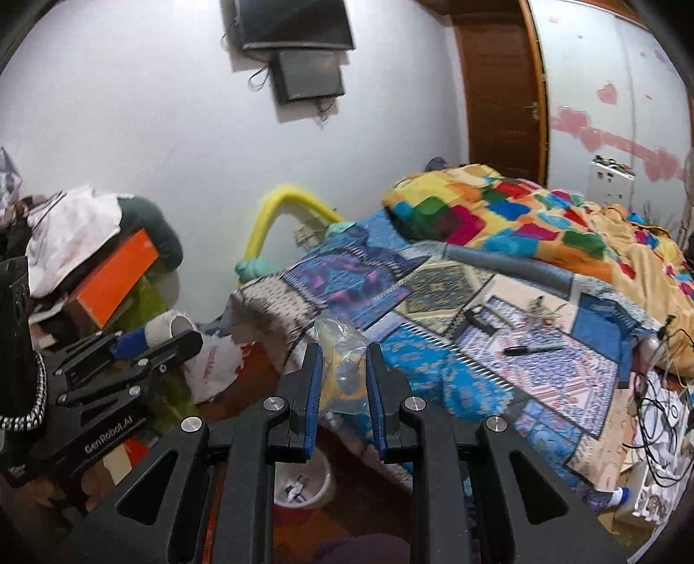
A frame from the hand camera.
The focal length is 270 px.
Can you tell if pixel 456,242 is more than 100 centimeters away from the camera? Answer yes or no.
No
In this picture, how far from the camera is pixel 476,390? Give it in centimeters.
Roughly 34.5 centimeters
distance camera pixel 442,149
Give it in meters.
Roughly 2.200 meters
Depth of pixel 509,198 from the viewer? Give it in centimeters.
Roughly 83.1 centimeters
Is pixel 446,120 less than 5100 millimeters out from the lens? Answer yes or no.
Yes
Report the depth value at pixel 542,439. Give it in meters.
Roughly 0.246 meters
